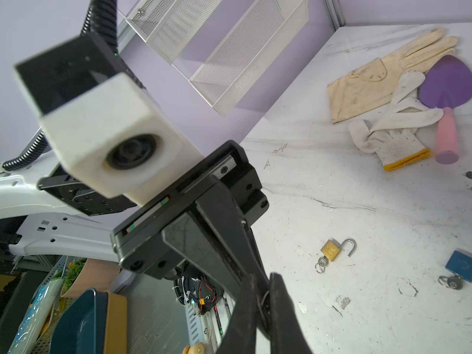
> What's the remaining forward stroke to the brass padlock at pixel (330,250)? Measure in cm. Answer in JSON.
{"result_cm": 18.2}
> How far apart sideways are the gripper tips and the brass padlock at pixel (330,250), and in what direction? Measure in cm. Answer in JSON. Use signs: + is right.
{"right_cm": 12.1}
